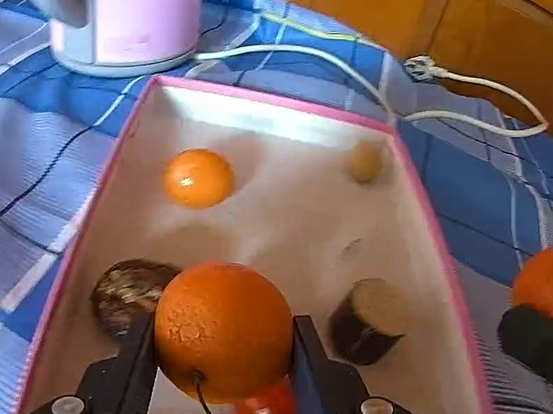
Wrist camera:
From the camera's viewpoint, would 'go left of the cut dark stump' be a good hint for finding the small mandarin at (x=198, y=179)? yes
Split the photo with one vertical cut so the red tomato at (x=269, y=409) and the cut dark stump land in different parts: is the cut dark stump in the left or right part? right
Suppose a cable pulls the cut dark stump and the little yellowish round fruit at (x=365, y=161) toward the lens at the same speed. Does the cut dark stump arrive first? yes
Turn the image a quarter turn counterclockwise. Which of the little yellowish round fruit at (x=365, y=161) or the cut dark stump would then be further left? the little yellowish round fruit
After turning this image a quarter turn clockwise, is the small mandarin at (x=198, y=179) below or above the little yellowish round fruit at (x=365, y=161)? above
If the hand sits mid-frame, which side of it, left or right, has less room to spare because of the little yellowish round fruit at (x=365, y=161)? right
